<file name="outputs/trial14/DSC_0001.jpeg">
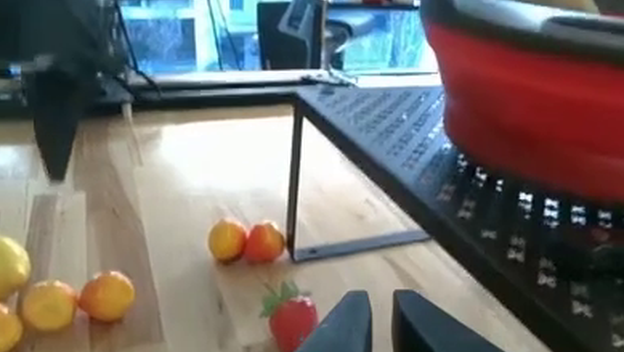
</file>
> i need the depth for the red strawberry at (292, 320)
Approximately 31.4 cm.
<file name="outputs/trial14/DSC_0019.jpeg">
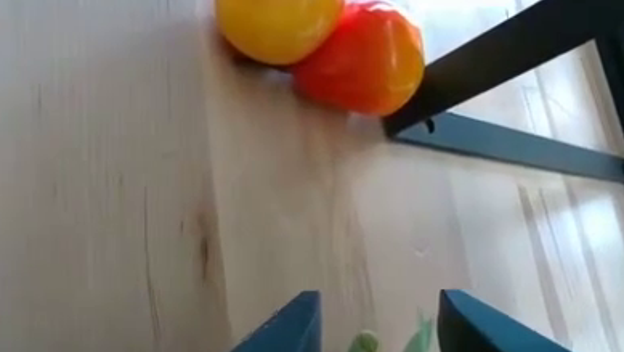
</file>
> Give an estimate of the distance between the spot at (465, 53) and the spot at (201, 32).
Approximately 6.9 cm.
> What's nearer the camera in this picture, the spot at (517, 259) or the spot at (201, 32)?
The spot at (201, 32).
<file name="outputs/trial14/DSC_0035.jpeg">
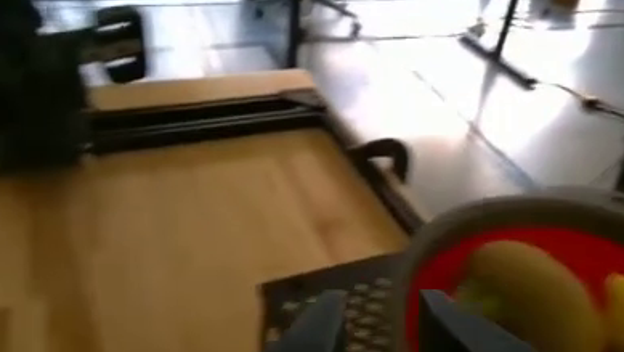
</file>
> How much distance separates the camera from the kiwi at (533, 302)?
Approximately 21.8 cm.
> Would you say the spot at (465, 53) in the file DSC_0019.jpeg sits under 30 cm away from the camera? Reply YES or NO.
YES.
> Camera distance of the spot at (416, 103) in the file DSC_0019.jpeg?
Approximately 15.0 cm.
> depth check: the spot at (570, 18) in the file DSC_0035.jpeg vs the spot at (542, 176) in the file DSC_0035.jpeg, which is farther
The spot at (570, 18) in the file DSC_0035.jpeg.
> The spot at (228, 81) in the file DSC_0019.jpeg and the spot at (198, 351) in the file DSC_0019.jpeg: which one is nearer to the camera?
The spot at (198, 351) in the file DSC_0019.jpeg.
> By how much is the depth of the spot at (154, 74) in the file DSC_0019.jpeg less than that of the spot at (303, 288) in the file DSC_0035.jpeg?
21.2 cm.
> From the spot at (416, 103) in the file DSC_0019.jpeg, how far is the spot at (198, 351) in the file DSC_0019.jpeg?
Approximately 9.3 cm.
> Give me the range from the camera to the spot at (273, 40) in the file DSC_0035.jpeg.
Approximately 317.7 cm.
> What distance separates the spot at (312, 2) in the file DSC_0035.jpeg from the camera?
Approximately 356.2 cm.
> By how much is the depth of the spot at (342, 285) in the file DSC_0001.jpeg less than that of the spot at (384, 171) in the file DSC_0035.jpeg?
27.0 cm.
